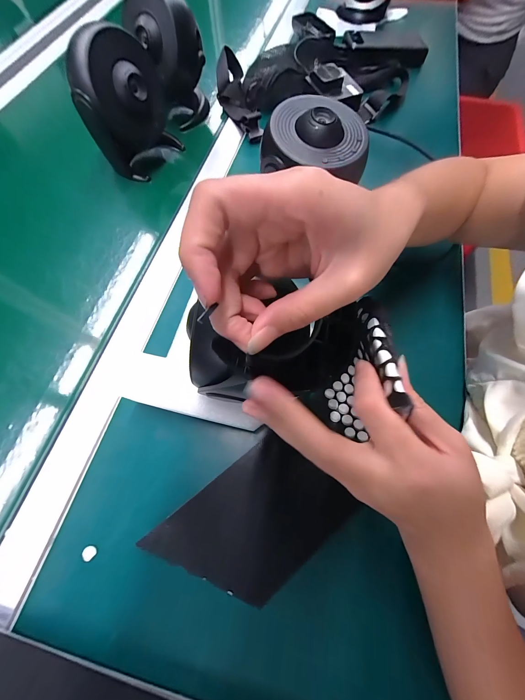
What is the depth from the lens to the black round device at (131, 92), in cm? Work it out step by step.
Opposite edges: (83, 25), (155, 169)
Actual size across the line of sight ≈ 22.8 cm
Apparent size = √((155 - 83)² + (169 - 25)²) = 161 px
Focal length ≈ 260 px
Depth = focal length · actual size / apparent size = 260 · 22.8 / 161 = 36.8 cm
